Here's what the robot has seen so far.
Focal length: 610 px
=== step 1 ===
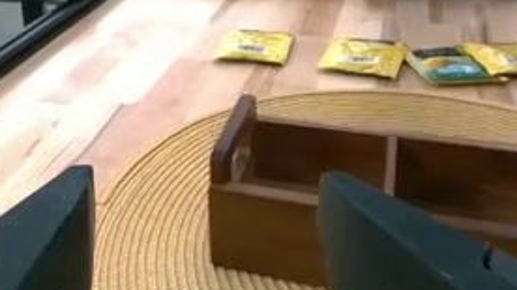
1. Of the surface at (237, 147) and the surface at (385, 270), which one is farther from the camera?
The surface at (237, 147)
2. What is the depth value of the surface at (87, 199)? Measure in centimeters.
About 9.2 cm
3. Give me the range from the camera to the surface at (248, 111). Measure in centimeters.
About 33.2 cm
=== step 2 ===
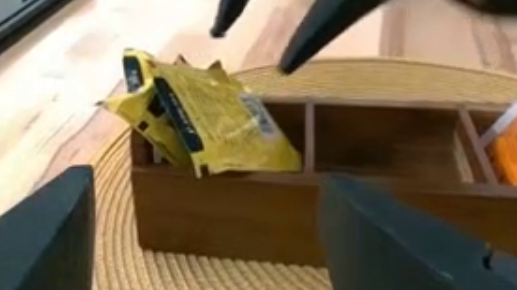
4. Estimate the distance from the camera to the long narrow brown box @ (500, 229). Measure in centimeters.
About 27.2 cm
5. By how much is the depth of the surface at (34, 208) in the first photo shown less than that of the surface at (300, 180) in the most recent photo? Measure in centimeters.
19.3 cm
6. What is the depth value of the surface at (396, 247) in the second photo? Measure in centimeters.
About 8.5 cm
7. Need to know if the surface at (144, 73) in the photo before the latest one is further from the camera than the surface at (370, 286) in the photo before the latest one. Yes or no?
Yes
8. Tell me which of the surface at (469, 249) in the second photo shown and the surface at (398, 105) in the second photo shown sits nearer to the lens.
The surface at (469, 249) in the second photo shown
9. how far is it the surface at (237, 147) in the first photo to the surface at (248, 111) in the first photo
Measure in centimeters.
About 2.8 cm
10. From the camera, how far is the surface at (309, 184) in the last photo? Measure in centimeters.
About 27.5 cm
